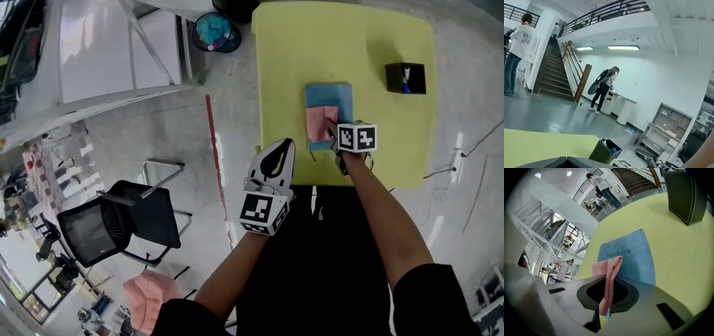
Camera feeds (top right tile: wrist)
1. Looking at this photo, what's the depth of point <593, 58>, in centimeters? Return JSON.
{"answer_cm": 458.7}
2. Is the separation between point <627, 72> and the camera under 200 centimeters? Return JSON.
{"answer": false}
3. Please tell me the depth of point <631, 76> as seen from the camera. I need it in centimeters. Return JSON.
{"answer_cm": 360.5}
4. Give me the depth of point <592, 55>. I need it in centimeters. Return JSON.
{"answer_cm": 464.6}
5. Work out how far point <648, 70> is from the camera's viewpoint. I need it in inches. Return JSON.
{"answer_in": 133.8}
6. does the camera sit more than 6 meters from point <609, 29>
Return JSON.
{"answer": false}
